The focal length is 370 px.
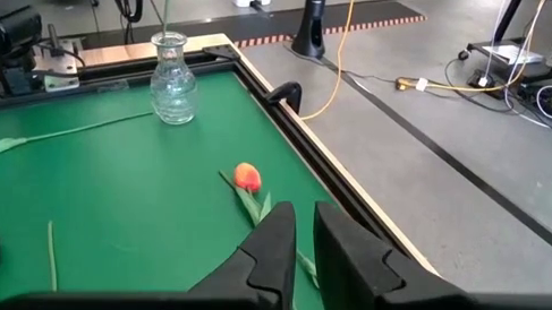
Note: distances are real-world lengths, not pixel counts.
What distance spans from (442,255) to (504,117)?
133.3 centimetres

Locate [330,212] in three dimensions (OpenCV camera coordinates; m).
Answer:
(0.014, 0.015, 0.096)

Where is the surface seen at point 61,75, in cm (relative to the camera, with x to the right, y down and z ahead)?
(-36.6, -13.6, 61.4)

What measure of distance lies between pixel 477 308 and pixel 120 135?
57.7 cm

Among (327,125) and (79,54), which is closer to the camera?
(79,54)

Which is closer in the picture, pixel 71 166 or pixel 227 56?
pixel 71 166

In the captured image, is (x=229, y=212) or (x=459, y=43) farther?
(x=459, y=43)

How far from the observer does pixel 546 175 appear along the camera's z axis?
1927mm

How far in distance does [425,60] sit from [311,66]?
951 millimetres

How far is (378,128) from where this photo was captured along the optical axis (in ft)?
6.992

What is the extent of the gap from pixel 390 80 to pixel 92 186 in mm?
2433

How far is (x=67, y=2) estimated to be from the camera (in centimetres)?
314.8

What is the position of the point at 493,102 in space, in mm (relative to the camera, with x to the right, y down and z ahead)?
(1463, -354, 2473)

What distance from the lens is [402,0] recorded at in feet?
13.056

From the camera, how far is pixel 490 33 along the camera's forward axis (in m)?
3.457

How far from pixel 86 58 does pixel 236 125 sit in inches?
13.61

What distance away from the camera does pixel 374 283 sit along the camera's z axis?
0.062 m

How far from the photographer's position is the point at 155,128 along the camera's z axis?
57.2cm

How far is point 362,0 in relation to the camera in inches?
153.05

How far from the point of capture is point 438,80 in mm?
2651

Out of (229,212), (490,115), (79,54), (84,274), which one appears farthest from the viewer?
(490,115)

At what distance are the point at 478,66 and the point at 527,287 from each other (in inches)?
79.06

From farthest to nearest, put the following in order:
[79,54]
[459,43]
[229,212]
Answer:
1. [459,43]
2. [79,54]
3. [229,212]
